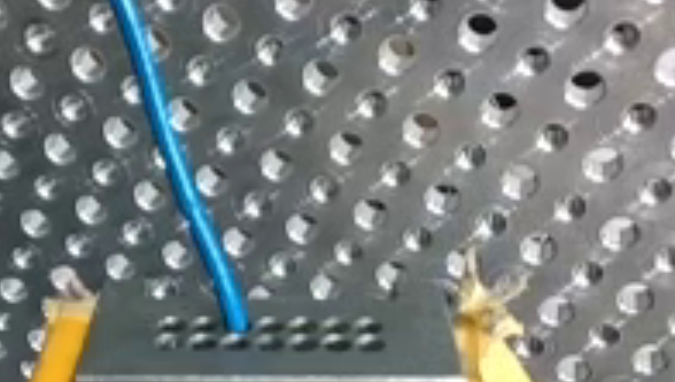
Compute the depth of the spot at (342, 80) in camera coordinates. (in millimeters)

The spot at (342, 80) is at a depth of 260mm.

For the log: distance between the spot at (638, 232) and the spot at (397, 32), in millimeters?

Going straight from the spot at (638, 232) to the spot at (397, 32) covers 79mm.

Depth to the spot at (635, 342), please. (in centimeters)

The camera is separated from the spot at (635, 342) by 28.0cm.

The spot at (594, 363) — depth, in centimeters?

The distance between the lens and the spot at (594, 363) is 28.6cm.

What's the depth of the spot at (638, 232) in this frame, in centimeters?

Seen from the camera, the spot at (638, 232) lies at a depth of 26.5cm.

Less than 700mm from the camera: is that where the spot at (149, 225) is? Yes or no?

yes

